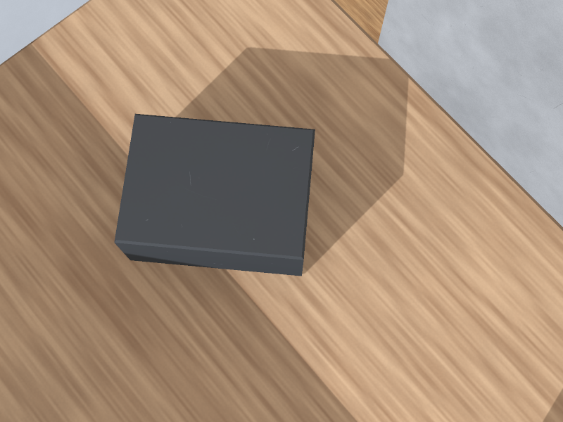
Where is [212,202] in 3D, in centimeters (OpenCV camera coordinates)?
(-2.4, -0.3, 25.5)

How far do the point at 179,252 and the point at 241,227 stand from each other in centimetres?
2.4

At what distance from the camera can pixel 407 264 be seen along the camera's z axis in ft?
0.92

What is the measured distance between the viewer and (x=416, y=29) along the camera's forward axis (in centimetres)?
59.2

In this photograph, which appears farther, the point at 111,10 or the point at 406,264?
the point at 111,10

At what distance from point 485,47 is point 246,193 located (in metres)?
0.33

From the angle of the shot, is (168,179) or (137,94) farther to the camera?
(137,94)

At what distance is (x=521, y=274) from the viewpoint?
27.8 centimetres

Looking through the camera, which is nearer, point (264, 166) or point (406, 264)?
point (264, 166)

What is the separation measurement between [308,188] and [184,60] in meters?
0.09

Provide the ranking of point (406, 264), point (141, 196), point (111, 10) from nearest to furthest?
point (141, 196) < point (406, 264) < point (111, 10)

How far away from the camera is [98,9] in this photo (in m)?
0.31

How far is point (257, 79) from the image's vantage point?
0.30 m

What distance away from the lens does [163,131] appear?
0.26 m

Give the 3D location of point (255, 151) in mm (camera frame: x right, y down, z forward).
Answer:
(-9, -21, 260)

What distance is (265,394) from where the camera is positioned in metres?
0.27

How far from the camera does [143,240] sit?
25.2 cm

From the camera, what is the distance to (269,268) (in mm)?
269

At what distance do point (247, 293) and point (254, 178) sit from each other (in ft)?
0.15

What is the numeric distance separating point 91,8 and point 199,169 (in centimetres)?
9.9

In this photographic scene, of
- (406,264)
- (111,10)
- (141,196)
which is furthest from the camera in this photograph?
(111,10)

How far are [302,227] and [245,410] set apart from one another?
68 millimetres

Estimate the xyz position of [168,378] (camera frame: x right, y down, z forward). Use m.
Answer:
(-0.040, 0.060, 0.268)
